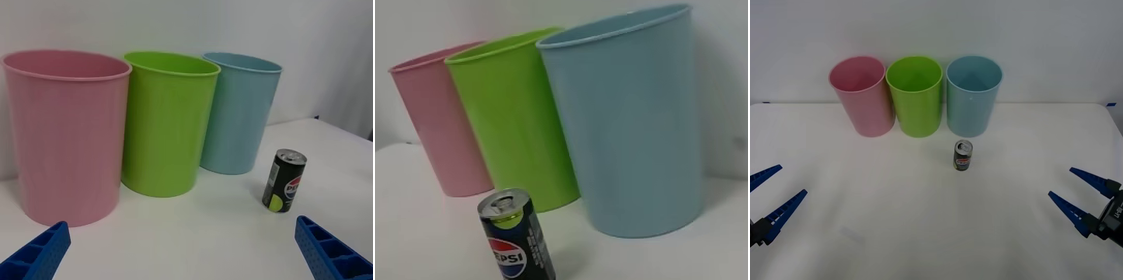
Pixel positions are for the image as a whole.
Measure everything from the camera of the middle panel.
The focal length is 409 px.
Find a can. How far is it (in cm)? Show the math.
Location: (517, 243)
Endpoints: (493, 253), (542, 235)
Apparent span = sqrt((542 - 493)**2 + (253 - 235)**2) = 52 px
True span ~ 5.1 cm
Distance from the camera = focal length * true span / apparent span = 409 * 5.1 / 52 = 40.1 cm
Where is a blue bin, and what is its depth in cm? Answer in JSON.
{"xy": [629, 124], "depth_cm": 40.3}
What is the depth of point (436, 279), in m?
0.491
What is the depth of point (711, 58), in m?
0.474
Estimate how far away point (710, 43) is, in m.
0.465
